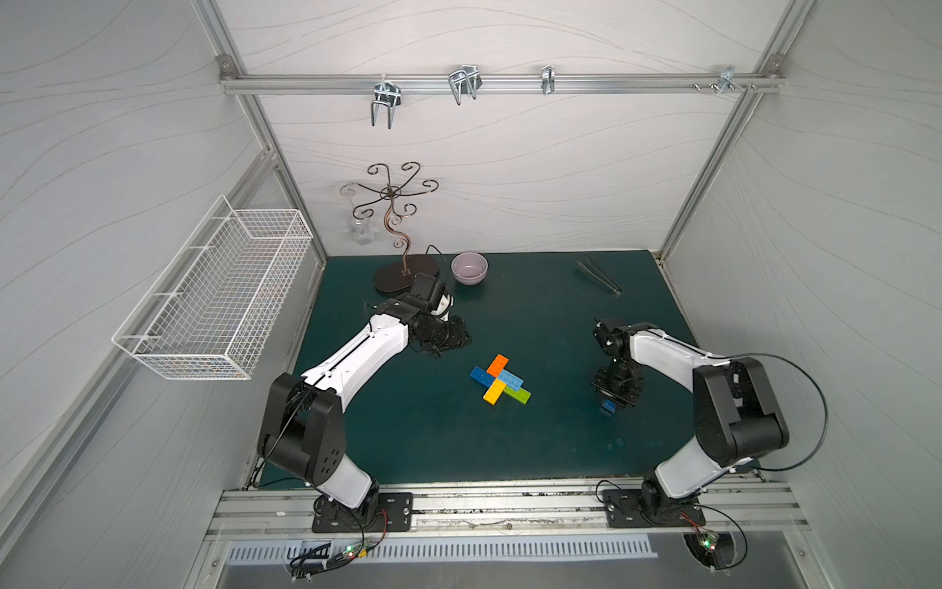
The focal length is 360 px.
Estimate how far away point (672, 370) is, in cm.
58.1
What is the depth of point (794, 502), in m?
0.78
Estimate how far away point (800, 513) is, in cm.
76.0
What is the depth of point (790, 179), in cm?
78.3
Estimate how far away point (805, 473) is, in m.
0.75
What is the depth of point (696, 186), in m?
1.05
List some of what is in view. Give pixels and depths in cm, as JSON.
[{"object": "dark blue lego brick", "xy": [477, 373], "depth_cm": 94.1}, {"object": "lime green lego brick", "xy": [523, 396], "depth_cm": 91.3}, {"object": "small glass bottle", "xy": [360, 229], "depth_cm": 100.5}, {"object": "aluminium base rail", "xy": [582, 508], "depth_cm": 77.2}, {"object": "black tongs", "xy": [607, 282], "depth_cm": 115.4}, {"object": "pink bowl", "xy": [468, 269], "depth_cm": 115.4}]
